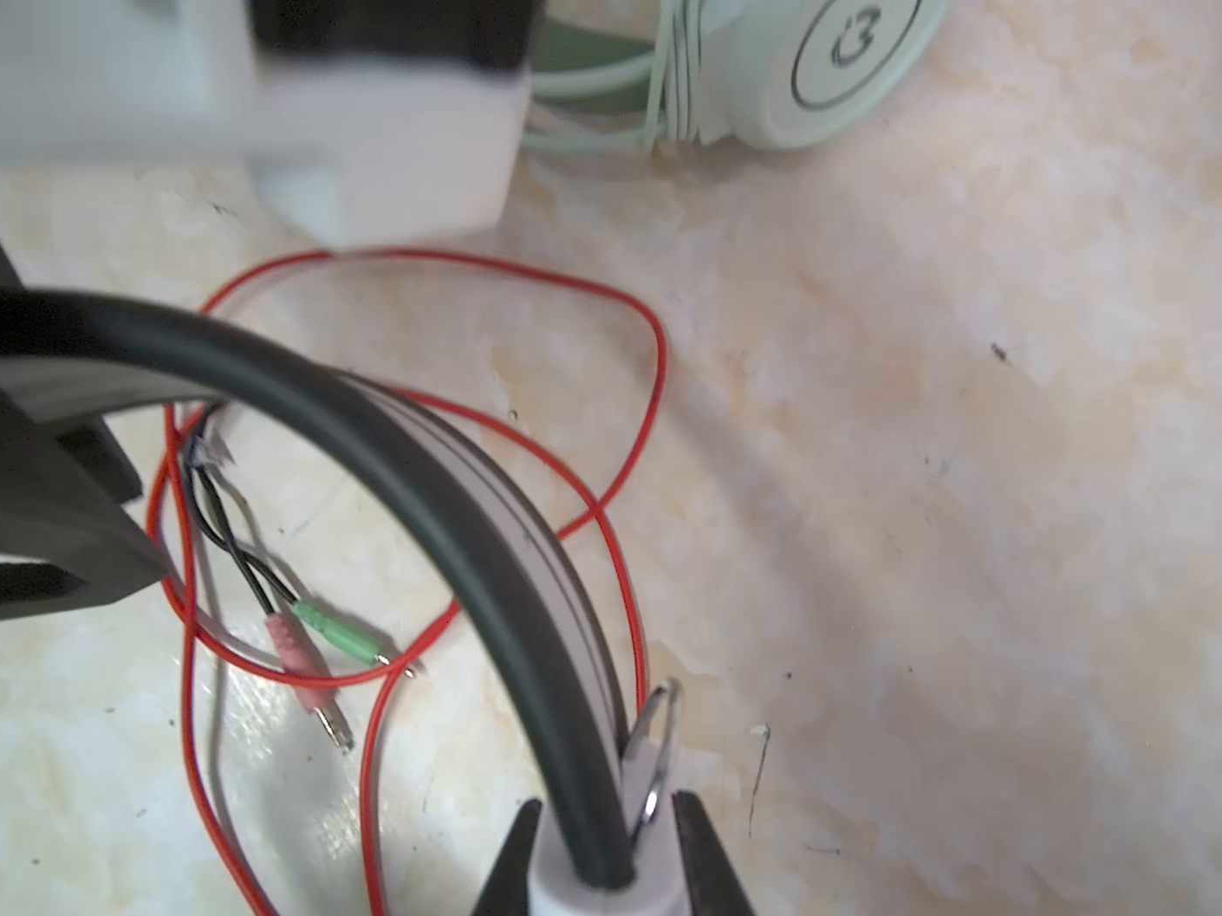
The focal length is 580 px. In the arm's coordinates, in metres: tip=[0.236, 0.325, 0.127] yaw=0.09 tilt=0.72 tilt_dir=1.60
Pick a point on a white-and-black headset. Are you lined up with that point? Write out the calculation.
White-and-black headset: at (768, 74)
Going straight down, the gripper lands at: (584, 733)
Offset right in the picture ≈ 0.063 m
Offset up in the picture ≈ 0.211 m
Picture right, in the arm's axes = (cos(yaw), sin(yaw)) = (cos(0.09), sin(0.09)) = (0.996, 0.090)
Picture up, in the arm's axes = (-sin(yaw), cos(yaw)) = (-0.090, 0.996)
Move = offset right × picture right + offset up × picture up = 0.063 × (0.996, 0.090) + 0.211 × (-0.090, 0.996) = (0.044, 0.216) m
New position = tip + move = (0.236, 0.325) + (0.044, 0.216) = (0.280, 0.541) m
Length of the move = √(0.044² + 0.216²) = 0.220 m
Lined up (within 0.02 m)? 0.220 ≥ 0.02, so no
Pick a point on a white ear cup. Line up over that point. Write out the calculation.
White ear cup: at (815, 55)
Going straight down, the gripper lands at: (584, 733)
Offset right in the picture ≈ 0.082 m
Offset up in the picture ≈ 0.221 m
Picture right, in the arm's axes = (cos(yaw), sin(yaw)) = (cos(0.09), sin(0.09)) = (0.996, 0.090)
Picture up, in the arm's axes = (-sin(yaw), cos(yaw)) = (-0.090, 0.996)
Move = offset right × picture right + offset up × picture up = 0.082 × (0.996, 0.090) + 0.221 × (-0.090, 0.996) = (0.062, 0.227) m
New position = tip + move = (0.236, 0.325) + (0.062, 0.227) = (0.298, 0.552) m
Length of the move = √(0.062² + 0.227²) = 0.235 m
Lined up before the move (within 0.02 m)? 0.235 ≥ 0.02, so no
